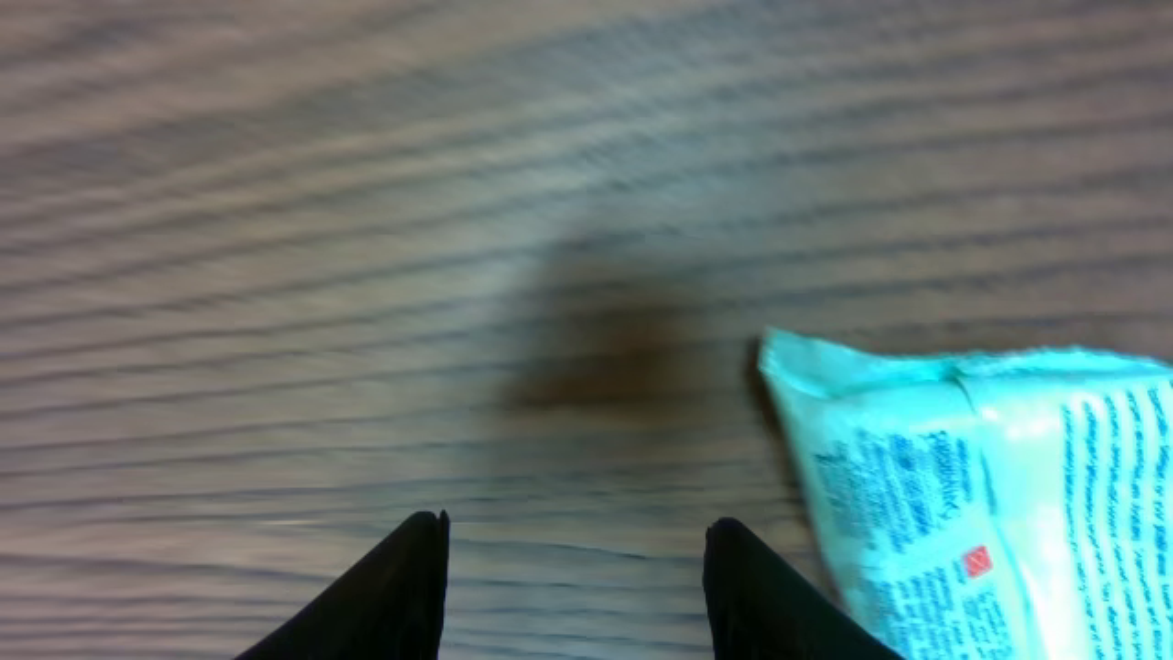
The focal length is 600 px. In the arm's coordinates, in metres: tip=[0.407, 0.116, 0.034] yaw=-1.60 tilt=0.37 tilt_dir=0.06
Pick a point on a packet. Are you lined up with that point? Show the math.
Packet: at (983, 459)
Spot straight below the gripper: (587, 470)
Error right in the picture ≈ 0.079 m
Error up in the picture ≈ 0.008 m
Picture right, in the arm's axes = (cos(yaw), sin(yaw)) = (cos(-1.60), sin(-1.60)) = (-0.029, -1.000)
Picture up, in the arm's axes = (-sin(yaw), cos(yaw)) = (1.000, -0.029)
Move = error right × picture right + error up × picture up = 0.079 × (-0.029, -1.000) + 0.008 × (1.000, -0.029) = (0.006, -0.079) m
Target = tip + move = (0.407, 0.116) + (0.006, -0.079) = (0.413, 0.037) m
Distance to move = √(0.006² + (-0.079)²) = 0.079 m
Lined up (within 0.02 m)? 0.079 ≥ 0.02, so no
